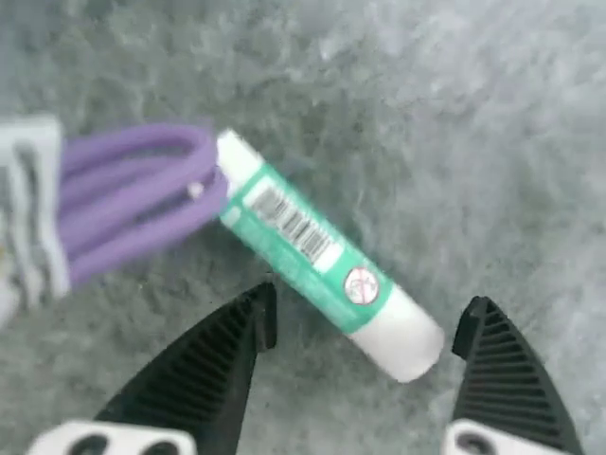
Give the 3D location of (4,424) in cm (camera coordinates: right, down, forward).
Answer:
(-9.0, 5.7, 12.3)

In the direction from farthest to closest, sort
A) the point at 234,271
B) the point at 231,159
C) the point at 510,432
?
the point at 234,271 > the point at 231,159 > the point at 510,432

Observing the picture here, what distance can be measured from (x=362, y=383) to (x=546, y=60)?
0.373ft

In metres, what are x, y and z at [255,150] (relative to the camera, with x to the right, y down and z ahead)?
(-0.017, -0.023, 0.124)

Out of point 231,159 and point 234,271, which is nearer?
point 231,159

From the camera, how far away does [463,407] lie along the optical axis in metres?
0.084

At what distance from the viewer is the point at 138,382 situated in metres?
0.087

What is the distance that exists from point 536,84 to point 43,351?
0.543ft

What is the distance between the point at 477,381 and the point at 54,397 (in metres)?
0.116

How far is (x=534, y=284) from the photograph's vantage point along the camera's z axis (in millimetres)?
135

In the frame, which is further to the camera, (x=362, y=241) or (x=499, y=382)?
(x=362, y=241)

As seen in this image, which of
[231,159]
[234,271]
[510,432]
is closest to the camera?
[510,432]

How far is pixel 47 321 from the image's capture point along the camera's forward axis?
122 mm

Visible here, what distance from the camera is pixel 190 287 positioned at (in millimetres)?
125

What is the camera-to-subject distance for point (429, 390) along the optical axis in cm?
13.4

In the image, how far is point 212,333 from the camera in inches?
4.06

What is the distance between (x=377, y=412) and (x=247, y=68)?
0.110 meters

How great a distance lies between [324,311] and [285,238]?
2.3 cm

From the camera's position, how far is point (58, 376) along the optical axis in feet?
0.405

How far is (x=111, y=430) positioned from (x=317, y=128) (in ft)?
0.295

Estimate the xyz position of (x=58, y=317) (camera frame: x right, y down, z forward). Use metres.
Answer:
(-0.073, 0.025, 0.122)

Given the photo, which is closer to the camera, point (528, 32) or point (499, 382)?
point (499, 382)

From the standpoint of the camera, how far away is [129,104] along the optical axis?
120 mm
